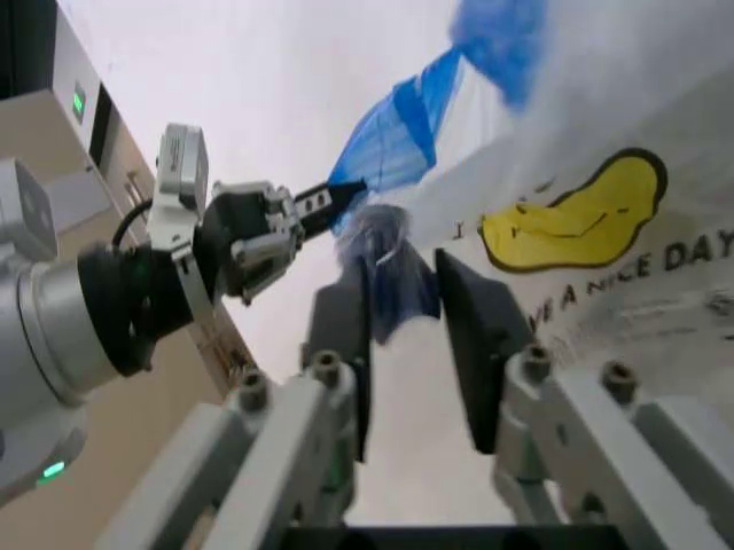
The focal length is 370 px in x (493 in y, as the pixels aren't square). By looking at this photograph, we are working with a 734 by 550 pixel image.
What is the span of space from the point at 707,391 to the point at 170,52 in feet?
2.823

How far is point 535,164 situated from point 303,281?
0.423 metres

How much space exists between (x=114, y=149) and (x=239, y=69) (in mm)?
3078

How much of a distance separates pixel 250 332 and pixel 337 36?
20.87 inches

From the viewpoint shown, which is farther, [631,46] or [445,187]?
[445,187]

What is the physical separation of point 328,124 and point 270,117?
4.62 inches

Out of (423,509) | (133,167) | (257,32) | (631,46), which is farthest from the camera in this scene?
(133,167)

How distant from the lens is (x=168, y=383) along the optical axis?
1903 mm

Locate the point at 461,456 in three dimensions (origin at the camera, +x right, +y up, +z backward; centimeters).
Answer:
(16.3, -22.1, -61.3)

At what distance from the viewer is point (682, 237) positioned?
34.1 cm

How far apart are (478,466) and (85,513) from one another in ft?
5.499

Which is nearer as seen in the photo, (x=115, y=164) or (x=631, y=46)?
(x=631, y=46)

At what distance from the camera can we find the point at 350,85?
0.503m

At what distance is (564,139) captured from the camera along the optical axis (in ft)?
1.219

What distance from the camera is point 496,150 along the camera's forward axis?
41.8 cm

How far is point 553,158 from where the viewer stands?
1.258 ft

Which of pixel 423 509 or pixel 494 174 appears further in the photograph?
pixel 423 509

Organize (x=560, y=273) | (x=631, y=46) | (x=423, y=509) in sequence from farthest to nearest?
(x=423, y=509), (x=560, y=273), (x=631, y=46)

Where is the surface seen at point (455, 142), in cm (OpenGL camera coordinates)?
(11.1, 12.2, -44.4)

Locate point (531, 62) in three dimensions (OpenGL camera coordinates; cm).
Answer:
(16.6, 16.0, -36.4)

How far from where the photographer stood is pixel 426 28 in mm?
426

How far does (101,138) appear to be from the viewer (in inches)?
115.68

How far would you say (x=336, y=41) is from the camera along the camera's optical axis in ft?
1.617
